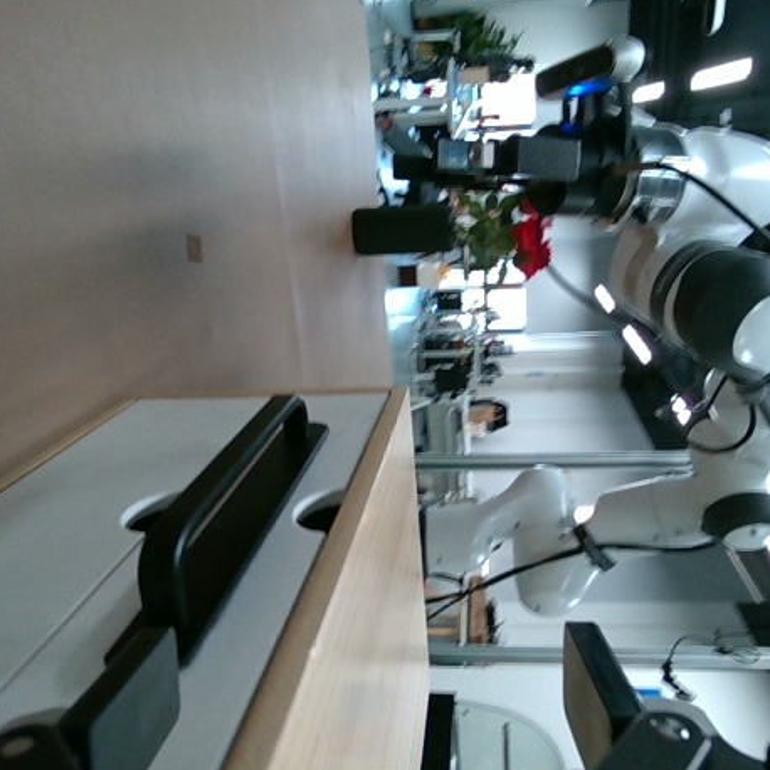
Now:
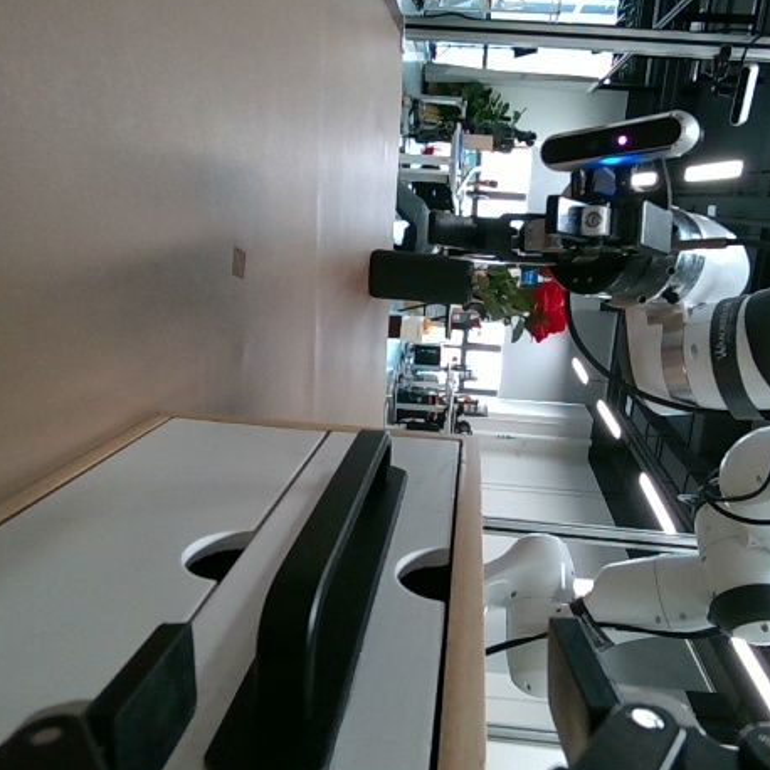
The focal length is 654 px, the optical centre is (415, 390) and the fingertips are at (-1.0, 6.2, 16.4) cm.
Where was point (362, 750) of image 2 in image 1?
[225, 644]
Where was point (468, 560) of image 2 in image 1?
[357, 497]
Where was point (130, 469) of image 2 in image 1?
[91, 450]
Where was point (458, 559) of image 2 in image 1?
[349, 496]
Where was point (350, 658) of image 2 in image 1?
[231, 581]
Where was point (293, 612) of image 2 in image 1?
[162, 549]
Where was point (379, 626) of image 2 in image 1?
[265, 557]
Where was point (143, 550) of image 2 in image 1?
[90, 516]
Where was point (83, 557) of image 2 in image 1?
[41, 527]
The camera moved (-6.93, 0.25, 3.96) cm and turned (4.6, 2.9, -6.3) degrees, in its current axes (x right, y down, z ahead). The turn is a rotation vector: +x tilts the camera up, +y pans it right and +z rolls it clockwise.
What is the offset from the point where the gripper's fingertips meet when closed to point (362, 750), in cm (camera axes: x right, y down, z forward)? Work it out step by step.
Match in image 1: (225, 644)
Lens distortion: small
With the camera's turn undone = (225, 644) rotated by (-4.6, -2.9, 6.3) degrees = (150, 686)
Shift in x = 150 - 362 = -212 px
Pixels from centre = 150 - 415 = -265 px
Depth = (focal length · move right - pixels from centre · move ahead) / shift = (654 · (-6.93) - (-265) · 3.96) / (-212) = (-4532.22 - (-1049.4)) / (-212) = -3482.82 / (-212) = 16.4 cm
Right of the camera = (x - centre x) · depth / focal length = (362 - 415) · 16.4 / 654 = -1.3 cm
Down from the camera = (y - centre y) · depth / focal length = (750 - 390) · 16.4 / 654 = 9.0 cm
Offset = (right, down, depth) - fingertips = (-1.3, 9.0, 16.4) - (-1.0, 6.2, 16.4) = (-0.3, 2.8, 0.0) cm
Between the fingers? no
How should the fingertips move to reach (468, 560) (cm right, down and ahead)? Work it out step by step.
Match in image 1: (357, 497)
Lens distortion: small
With the camera's turn undone = (357, 497) rotated by (-4.6, -2.9, 6.3) degrees = (308, 543)
Shift in x = 308 - 468 = -160 px
Pixels from centre = 308 - 415 = -107 px
Depth = (focal length · move right - pixels from centre · move ahead) / shift = (654 · (-6.93) - (-107) · 3.96) / (-160) = (-4532.22 - (-423.72)) / (-160) = -4108.5 / (-160) = 25.7 cm
Right of the camera = (x - centre x) · depth / focal length = (468 - 415) · 25.7 / 654 = 2.1 cm
Down from the camera = (y - centre y) · depth / focal length = (560 - 390) · 25.7 / 654 = 6.7 cm
Offset = (right, down, depth) - fingertips = (2.1, 6.7, 25.7) - (-1.0, 6.2, 16.4) = (3.1, 0.5, 9.3) cm
Between the fingers? no
